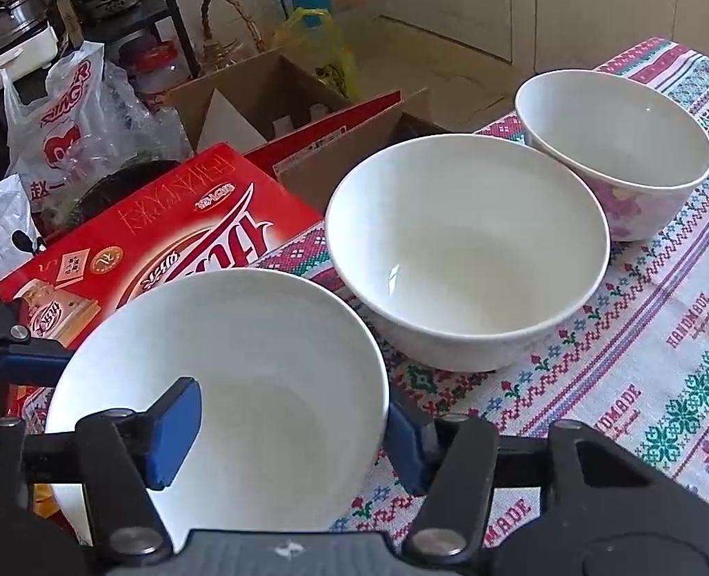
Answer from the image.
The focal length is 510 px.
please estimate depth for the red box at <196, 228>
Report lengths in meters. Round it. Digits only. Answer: 0.50
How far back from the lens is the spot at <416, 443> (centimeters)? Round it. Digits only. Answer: 11
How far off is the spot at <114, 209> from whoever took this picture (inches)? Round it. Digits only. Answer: 22
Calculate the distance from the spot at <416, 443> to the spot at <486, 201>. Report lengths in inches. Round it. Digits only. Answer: 6
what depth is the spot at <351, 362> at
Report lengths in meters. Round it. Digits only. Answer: 0.16
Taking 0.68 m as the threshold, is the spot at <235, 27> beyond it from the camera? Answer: Yep.
